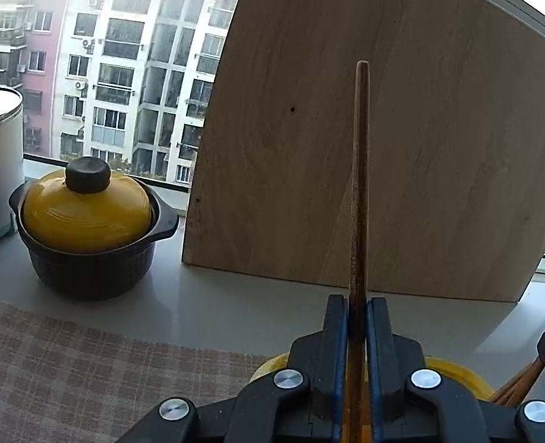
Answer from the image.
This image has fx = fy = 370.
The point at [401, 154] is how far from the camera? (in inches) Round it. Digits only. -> 16
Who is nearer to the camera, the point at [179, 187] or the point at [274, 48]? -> point at [274, 48]
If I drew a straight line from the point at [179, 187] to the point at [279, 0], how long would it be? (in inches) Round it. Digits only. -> 12
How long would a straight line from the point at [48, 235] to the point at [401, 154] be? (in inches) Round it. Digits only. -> 15
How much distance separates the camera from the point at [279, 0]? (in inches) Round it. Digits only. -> 13
